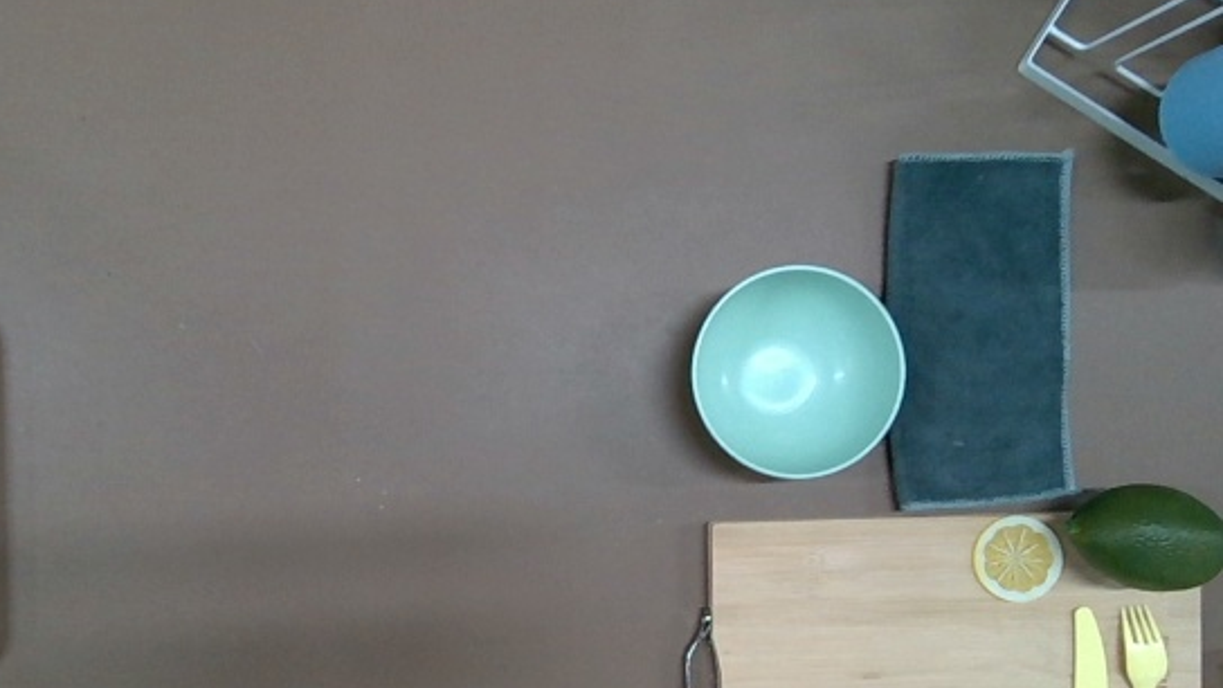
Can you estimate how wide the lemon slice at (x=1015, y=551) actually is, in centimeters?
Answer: 5.9 cm
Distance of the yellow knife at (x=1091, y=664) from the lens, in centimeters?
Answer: 58.2 cm
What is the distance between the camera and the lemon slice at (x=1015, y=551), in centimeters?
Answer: 58.0 cm
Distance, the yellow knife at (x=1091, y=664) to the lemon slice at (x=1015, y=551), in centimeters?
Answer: 9.3 cm
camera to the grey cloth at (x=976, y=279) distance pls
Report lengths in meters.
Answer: 0.586 m
